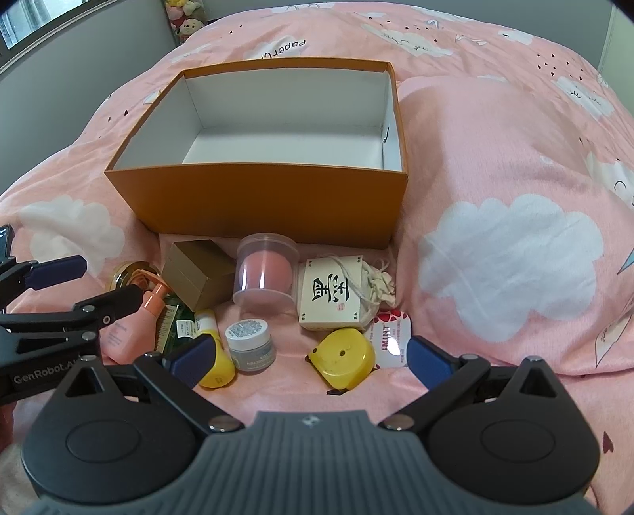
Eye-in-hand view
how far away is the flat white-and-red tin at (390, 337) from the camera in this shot The depth is 26.0 cm.
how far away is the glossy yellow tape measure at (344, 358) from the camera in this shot The depth is 24.1 cm.
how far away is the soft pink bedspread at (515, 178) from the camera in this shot The depth is 19.1 cm.
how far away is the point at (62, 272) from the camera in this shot The depth is 16.3 cm.
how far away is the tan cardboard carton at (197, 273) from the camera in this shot The depth is 25.8 cm.
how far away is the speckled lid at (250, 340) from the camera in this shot The depth is 24.1 cm.
